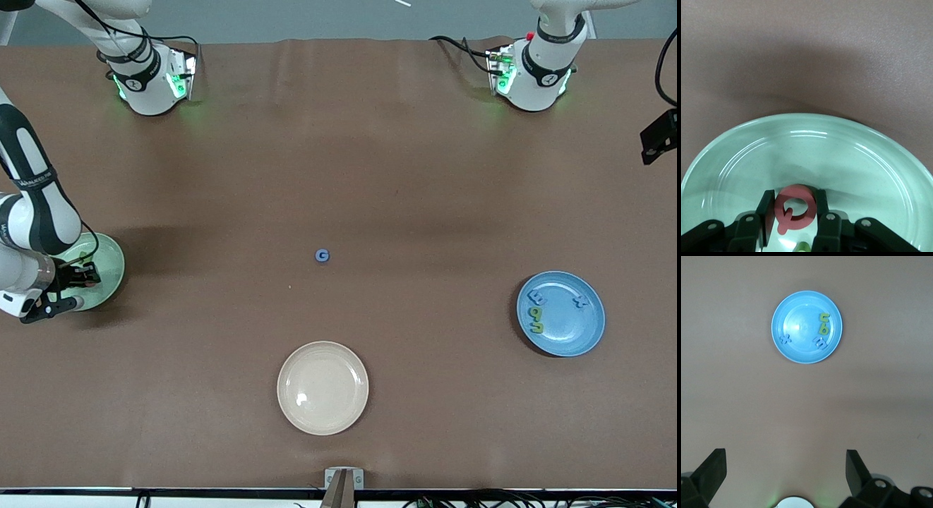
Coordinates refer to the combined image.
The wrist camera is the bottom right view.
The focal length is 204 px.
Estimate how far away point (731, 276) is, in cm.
58.2
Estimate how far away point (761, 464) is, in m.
0.699
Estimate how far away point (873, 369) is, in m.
0.601
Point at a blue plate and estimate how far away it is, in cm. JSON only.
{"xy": [799, 314], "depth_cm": 58.3}
